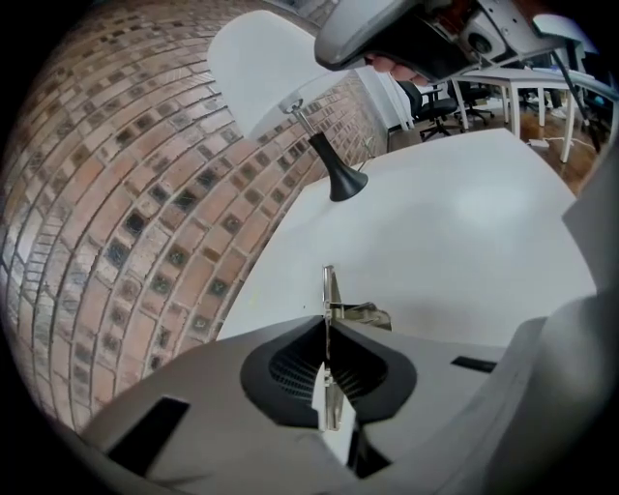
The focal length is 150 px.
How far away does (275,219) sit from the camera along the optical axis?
434 millimetres

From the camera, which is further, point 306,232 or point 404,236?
point 306,232

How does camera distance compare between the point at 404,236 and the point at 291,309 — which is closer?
the point at 404,236

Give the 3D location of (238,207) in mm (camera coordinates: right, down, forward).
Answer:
(-207, -96, 351)

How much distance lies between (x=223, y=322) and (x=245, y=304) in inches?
3.88

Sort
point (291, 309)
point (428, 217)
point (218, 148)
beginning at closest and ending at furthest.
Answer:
1. point (428, 217)
2. point (291, 309)
3. point (218, 148)

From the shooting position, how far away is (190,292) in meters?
0.25

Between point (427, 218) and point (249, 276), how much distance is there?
0.39 meters

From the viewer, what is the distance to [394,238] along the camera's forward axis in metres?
0.18

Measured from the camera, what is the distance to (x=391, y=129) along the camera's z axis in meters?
2.23

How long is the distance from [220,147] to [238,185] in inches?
4.68

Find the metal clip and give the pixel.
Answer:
[329,285]

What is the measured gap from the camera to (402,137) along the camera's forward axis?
1.90 meters

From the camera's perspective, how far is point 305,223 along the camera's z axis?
1.116 ft

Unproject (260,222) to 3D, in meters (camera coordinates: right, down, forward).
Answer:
(-0.161, -0.059, 0.398)

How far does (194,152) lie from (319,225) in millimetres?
358

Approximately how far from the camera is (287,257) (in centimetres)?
29.8

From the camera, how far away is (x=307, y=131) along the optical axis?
223 mm
